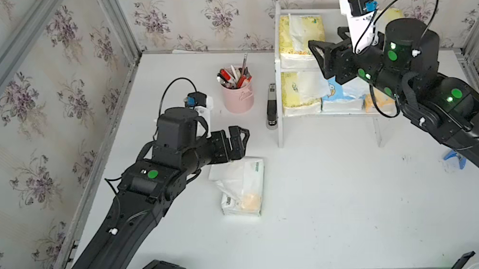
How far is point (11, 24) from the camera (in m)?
0.726
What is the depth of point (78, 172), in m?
0.937
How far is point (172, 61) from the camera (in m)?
1.230
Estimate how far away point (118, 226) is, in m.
0.472
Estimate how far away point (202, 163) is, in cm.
64.9
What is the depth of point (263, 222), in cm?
86.1
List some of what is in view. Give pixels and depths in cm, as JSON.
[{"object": "white tissue pack", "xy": [239, 181], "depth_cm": 87.1}, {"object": "pink pen cup", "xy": [237, 100], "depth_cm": 100.9}, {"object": "pens in cup", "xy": [233, 78], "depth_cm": 102.2}]
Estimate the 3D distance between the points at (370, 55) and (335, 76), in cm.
6.9
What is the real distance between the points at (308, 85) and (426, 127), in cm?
42.7
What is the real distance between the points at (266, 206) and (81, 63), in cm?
63.3
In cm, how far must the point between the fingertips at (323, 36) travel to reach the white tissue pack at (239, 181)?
44.0
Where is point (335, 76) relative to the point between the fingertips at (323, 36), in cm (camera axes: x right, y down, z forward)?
1.4, 7.7, -6.7
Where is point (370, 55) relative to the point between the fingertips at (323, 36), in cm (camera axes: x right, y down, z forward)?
6.5, 4.4, -9.8
